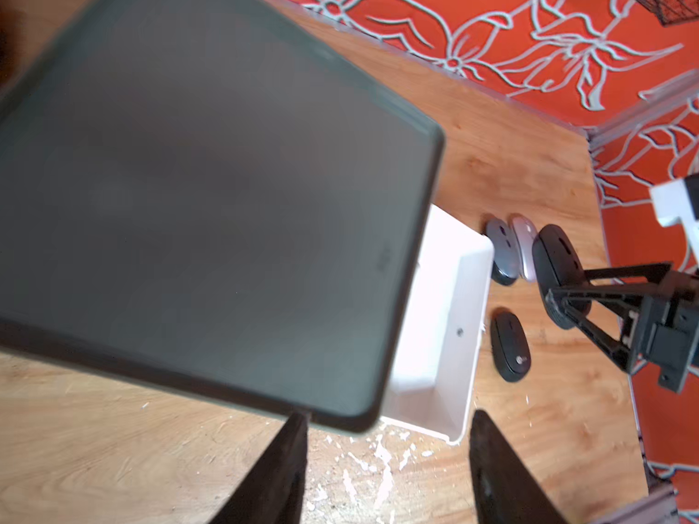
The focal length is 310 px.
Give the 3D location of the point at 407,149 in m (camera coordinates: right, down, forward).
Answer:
(0.042, -0.074, 0.214)

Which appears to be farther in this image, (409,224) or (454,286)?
(454,286)

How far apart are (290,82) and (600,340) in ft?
0.996

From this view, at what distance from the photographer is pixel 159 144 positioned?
16.2 cm

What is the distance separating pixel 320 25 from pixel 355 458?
0.558m

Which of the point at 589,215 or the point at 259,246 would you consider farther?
the point at 589,215

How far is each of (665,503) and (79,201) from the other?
93.2cm

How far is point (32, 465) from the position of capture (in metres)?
0.287

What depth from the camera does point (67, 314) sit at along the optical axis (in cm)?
13.9

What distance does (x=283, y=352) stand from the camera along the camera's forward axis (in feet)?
0.537

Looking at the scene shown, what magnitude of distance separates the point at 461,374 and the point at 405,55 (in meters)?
0.491

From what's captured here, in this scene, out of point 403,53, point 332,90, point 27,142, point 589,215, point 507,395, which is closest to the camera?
point 27,142

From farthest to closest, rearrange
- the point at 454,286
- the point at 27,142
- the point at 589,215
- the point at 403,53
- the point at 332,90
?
the point at 589,215
the point at 403,53
the point at 454,286
the point at 332,90
the point at 27,142

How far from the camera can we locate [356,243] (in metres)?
0.189

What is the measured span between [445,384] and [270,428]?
19.1 cm

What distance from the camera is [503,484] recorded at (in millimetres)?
66

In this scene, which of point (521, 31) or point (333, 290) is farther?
point (521, 31)

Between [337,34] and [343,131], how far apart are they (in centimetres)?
36.9

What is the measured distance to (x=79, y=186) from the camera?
149 millimetres

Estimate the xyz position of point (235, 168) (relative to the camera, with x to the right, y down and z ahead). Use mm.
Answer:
(-59, -47, 173)

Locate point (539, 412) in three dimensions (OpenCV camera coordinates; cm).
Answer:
(31.1, 23.0, 47.7)

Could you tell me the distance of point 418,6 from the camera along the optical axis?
460 mm

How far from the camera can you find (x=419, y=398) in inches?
12.99
